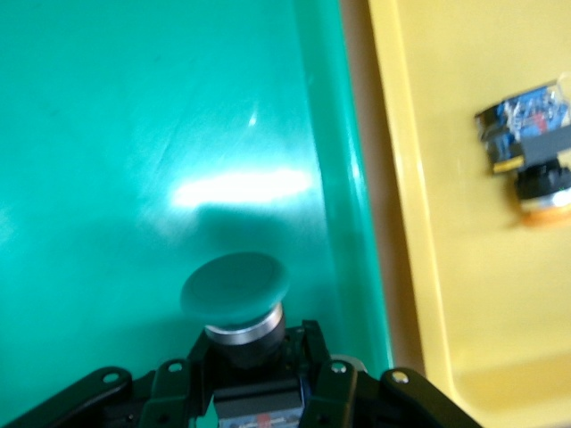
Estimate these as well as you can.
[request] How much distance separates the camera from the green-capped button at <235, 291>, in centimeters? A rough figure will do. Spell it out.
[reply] Thirteen centimetres.
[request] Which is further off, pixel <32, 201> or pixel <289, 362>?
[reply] Pixel <32, 201>.
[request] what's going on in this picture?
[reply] a black gripper holds a part with a round green cap over a shiny green tray, while a blue and black part with an orange end lies in a yellow tray on the right.
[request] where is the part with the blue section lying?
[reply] in the yellow tray
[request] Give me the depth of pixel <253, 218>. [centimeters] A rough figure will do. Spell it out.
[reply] Twenty-one centimetres.
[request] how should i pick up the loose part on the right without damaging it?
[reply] gently, by its solid black body
